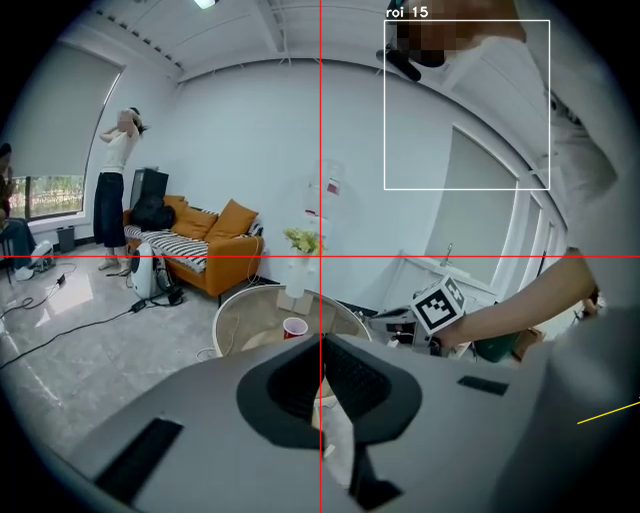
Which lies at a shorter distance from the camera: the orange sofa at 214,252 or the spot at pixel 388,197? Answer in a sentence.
When the orange sofa at 214,252 and the spot at pixel 388,197 are compared by distance to the camera, the closer is the orange sofa at 214,252.
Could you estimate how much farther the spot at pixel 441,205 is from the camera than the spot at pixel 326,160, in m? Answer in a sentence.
The spot at pixel 441,205 is more remote from the camera than the spot at pixel 326,160 by 0.19 metres.
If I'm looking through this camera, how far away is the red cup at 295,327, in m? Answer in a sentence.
From where the picture was taken, the red cup at 295,327 is about 0.44 metres away.
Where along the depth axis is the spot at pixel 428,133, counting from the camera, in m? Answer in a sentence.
The camera is separated from the spot at pixel 428,133 by 1.08 metres.
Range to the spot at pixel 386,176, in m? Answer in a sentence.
The spot at pixel 386,176 has a depth from the camera of 1.23 metres.
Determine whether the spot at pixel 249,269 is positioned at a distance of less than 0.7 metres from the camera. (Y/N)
N
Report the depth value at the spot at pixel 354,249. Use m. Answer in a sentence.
The scene depth at the spot at pixel 354,249 is 1.42 metres.
